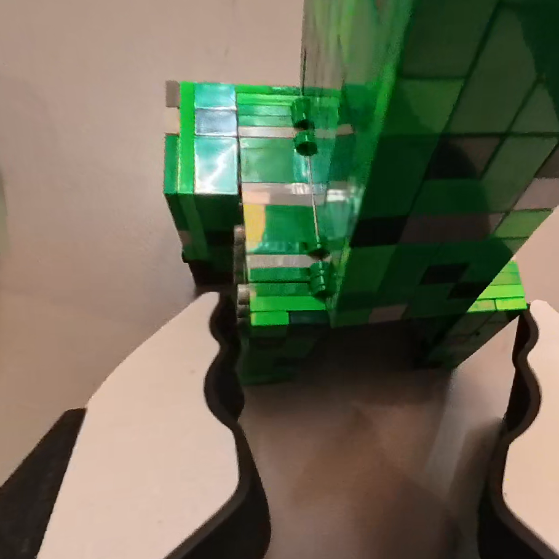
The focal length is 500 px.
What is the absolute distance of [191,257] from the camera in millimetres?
149

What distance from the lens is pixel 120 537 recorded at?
0.068m

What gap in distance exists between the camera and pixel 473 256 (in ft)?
0.282

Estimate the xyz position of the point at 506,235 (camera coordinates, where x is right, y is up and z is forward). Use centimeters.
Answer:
(3.9, 0.8, 8.0)

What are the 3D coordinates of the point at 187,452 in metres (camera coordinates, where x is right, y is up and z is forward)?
(-0.014, -0.028, 0.081)

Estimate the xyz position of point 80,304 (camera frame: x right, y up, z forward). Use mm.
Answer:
(-56, -9, 161)

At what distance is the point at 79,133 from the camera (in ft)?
0.617

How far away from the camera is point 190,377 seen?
0.098 m

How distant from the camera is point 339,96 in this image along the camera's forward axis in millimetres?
79

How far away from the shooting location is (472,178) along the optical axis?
0.220 ft

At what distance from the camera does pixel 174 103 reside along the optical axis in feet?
0.432

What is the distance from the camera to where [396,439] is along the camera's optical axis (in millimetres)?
142
